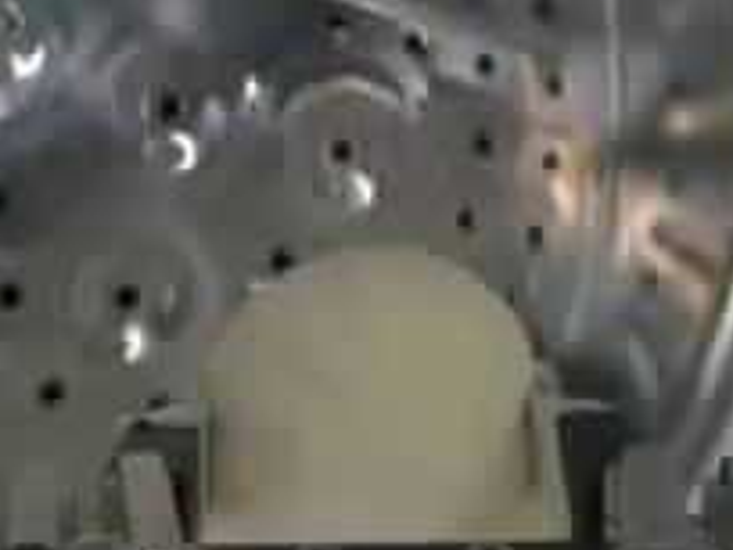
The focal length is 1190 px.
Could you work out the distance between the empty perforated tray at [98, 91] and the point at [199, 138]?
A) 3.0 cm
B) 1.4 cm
A
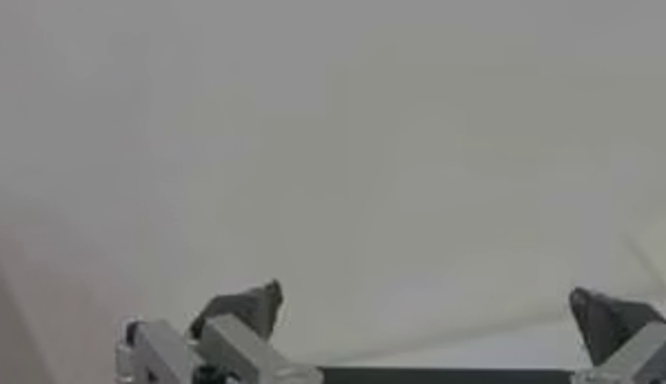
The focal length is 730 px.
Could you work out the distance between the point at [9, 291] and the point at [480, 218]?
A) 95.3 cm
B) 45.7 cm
B
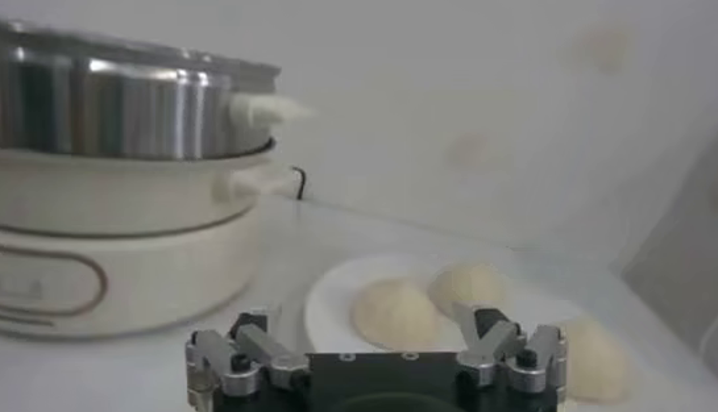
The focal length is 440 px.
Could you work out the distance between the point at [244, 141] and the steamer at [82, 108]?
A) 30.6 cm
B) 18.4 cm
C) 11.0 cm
C
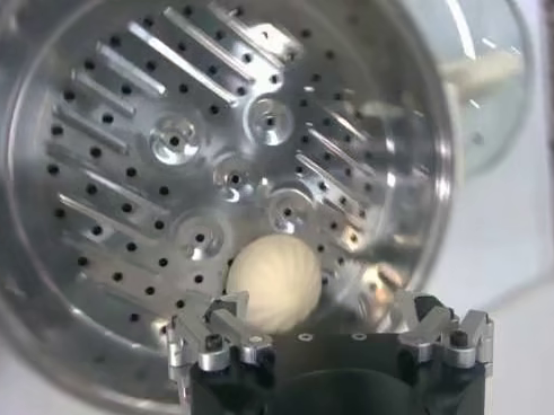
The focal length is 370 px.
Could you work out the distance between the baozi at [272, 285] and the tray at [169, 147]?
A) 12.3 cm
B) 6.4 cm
A
